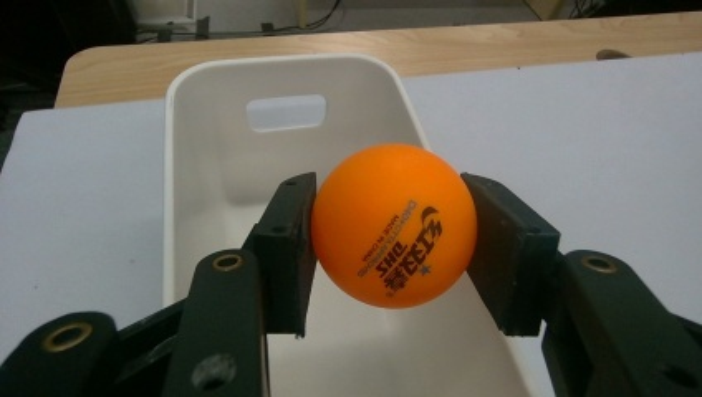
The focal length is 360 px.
The orange ball at (x=393, y=210) — how wide is it in reality?
0.041 m
